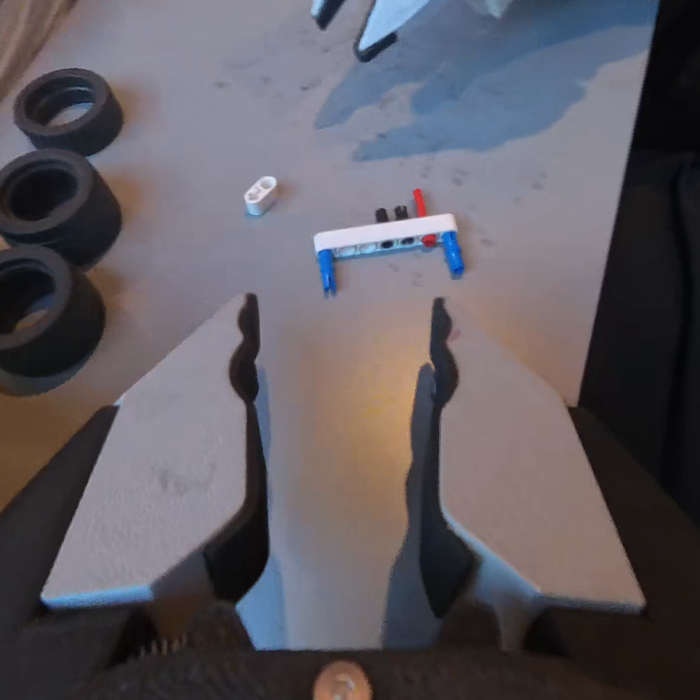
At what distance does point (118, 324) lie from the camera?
186 millimetres

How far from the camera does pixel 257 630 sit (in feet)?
0.472

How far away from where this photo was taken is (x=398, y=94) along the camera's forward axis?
0.229m

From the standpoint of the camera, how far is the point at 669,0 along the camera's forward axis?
70.8cm

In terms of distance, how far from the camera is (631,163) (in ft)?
1.064

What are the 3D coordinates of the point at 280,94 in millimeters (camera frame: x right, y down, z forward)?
(-33, -119, 232)

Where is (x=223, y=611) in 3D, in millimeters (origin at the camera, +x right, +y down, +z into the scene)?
(-15, 32, 60)

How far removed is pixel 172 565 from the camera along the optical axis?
6.5cm

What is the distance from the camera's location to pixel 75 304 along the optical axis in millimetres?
168

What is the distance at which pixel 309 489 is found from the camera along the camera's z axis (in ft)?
0.523

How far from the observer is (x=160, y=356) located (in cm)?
18.0
